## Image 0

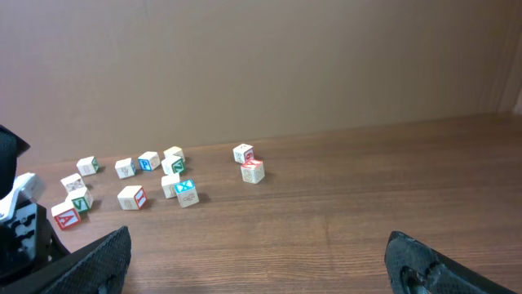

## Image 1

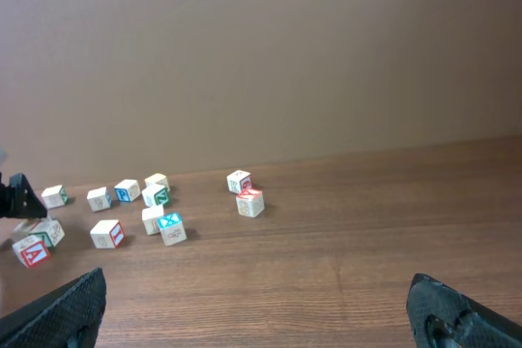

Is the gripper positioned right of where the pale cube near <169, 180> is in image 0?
Yes

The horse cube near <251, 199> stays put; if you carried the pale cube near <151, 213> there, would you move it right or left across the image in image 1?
right

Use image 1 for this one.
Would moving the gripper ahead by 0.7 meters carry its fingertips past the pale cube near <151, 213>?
Yes

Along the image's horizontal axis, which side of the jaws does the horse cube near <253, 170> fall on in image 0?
left

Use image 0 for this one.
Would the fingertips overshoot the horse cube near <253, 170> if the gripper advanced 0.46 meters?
Yes

